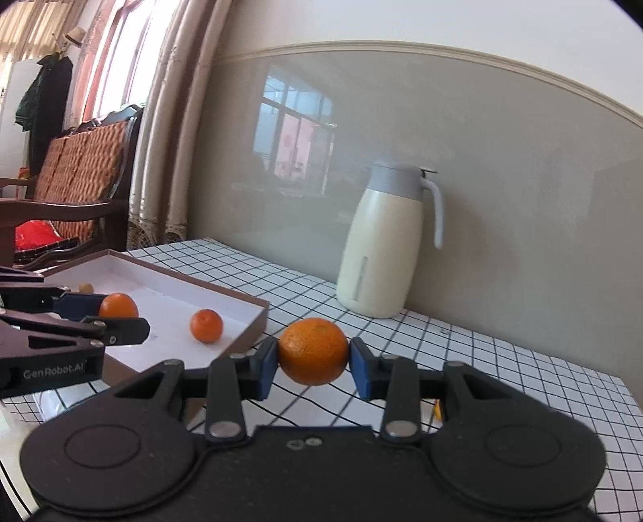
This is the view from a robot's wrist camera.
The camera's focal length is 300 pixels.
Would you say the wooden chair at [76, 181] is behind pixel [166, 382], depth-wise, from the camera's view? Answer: yes
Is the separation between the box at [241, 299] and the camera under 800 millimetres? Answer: yes
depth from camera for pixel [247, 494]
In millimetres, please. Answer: Maybe 39 millimetres.
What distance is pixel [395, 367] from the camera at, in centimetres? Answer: It's roughly 9 centimetres from the lens.
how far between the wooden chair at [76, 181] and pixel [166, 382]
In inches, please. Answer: It comes to 55 inches.
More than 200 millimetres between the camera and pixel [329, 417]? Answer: yes
